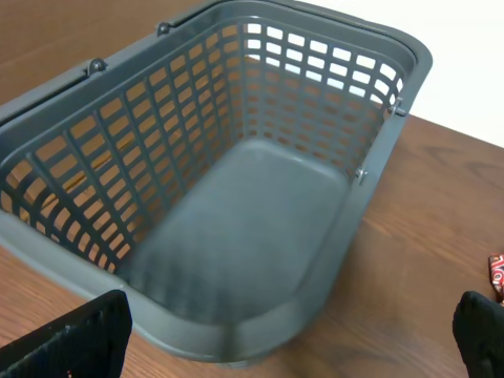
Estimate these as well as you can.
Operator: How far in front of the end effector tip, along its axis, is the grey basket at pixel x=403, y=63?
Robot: About 38.2 centimetres
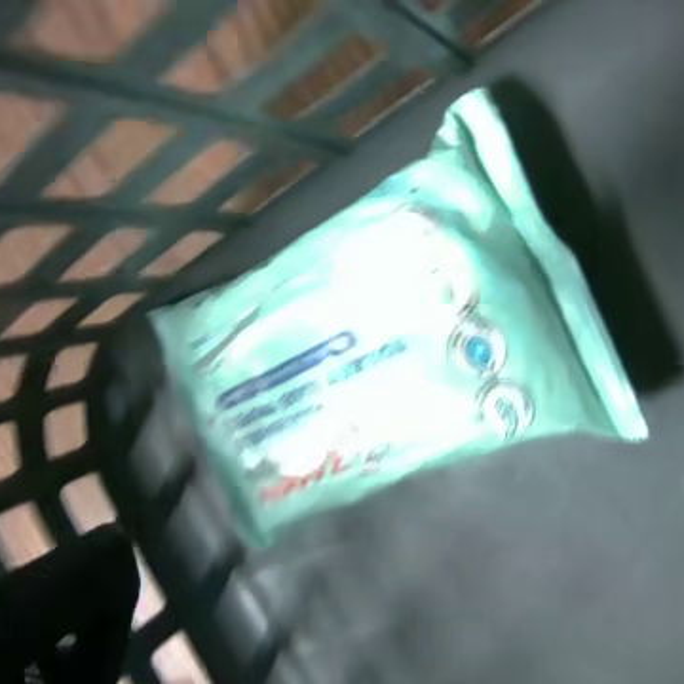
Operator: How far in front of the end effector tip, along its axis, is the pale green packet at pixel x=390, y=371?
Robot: About 6.2 centimetres
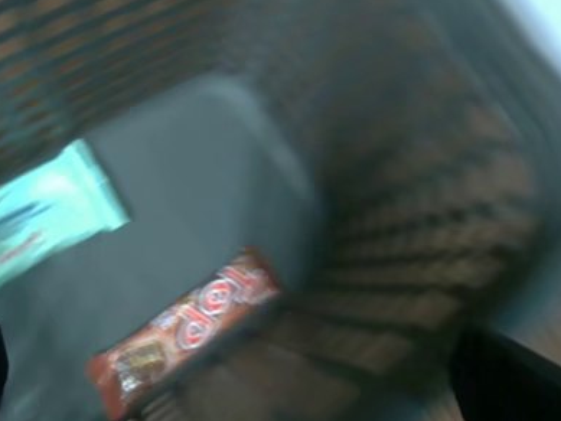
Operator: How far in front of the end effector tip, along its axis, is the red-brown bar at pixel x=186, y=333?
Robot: About 22.7 centimetres
